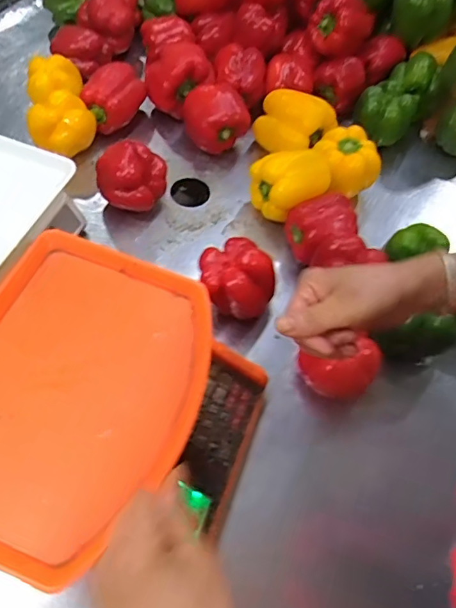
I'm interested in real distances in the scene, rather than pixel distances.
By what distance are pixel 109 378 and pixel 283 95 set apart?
0.482m

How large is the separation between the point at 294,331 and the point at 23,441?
252mm

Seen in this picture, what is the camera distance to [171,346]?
0.490 m

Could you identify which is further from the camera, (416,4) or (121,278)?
(416,4)

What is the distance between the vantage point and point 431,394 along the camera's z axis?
2.009ft

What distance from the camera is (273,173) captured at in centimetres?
65.4

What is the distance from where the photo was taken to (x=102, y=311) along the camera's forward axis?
0.504 m

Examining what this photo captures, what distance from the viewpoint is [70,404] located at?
45.8cm

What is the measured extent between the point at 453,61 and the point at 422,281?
49.4 centimetres

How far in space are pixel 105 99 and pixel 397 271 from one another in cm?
51.9

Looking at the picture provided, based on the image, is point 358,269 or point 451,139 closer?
point 358,269

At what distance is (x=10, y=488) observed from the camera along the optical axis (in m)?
0.416

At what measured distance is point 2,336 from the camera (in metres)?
0.480

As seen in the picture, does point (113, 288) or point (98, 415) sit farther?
point (113, 288)

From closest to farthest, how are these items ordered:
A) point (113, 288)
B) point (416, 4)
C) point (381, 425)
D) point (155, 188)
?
point (113, 288) → point (381, 425) → point (155, 188) → point (416, 4)

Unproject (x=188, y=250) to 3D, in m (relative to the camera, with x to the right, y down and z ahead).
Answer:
(-0.054, -0.073, 0.682)

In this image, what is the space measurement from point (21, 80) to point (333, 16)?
0.504m

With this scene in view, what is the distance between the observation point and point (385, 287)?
397 mm

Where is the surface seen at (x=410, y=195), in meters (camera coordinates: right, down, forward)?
(0.273, -0.164, 0.759)

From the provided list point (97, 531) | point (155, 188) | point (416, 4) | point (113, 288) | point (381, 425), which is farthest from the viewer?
point (416, 4)

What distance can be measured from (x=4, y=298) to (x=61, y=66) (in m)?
0.418

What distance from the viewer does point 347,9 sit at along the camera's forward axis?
74.2 centimetres

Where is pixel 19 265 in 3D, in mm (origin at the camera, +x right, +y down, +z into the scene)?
(-212, -39, 507)
